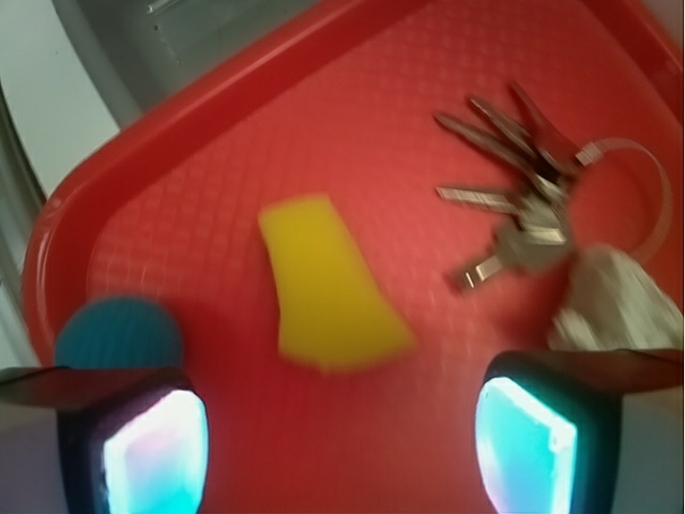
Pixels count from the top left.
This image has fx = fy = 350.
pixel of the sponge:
(325, 280)
